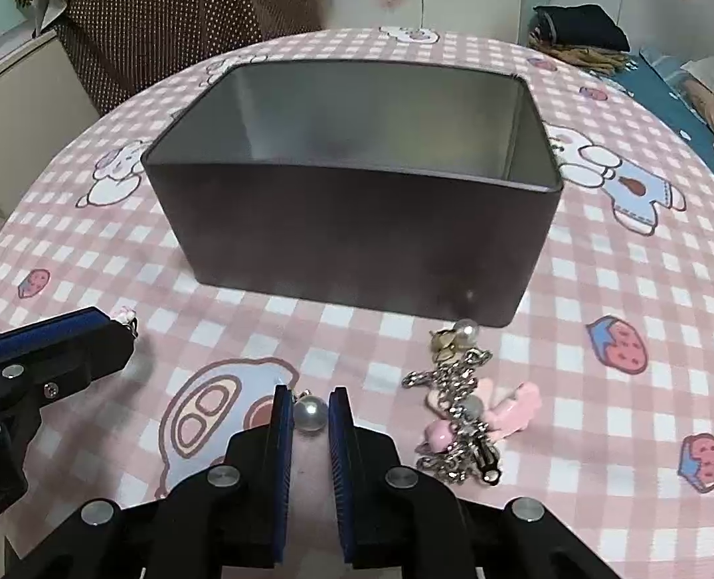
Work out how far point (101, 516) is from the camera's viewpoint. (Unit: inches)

2.3 inches.

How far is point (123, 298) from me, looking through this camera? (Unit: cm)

17.4 centimeters.

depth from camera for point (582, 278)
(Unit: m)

0.172 meters.

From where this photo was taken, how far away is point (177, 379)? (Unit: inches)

5.8 inches.

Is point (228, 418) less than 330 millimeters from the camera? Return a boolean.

True

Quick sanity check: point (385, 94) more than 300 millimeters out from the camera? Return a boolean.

False

